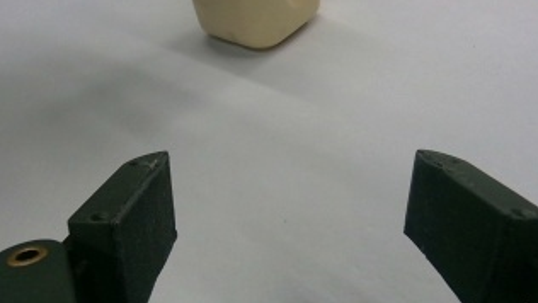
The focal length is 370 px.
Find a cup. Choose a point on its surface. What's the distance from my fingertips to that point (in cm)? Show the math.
Where the fingertips would meet: at (294, 205), depth ≈ 11.2 cm
Cup: at (259, 9), depth ≈ 25.4 cm
Forward = object depth − fingertip depth = 25.4 − 11.2 = 14.2 cm
Right of the fingertips ≈ -1.2 cm
Down from the fingertips ≈ -12.7 cm
Straight-line distance = √(forward² + right² + down²) = √(14.2² + (-1.2)² + (-12.7)²) = 19.1 cm
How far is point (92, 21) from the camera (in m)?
0.365
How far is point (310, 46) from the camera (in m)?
0.281
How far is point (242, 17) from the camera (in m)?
0.261
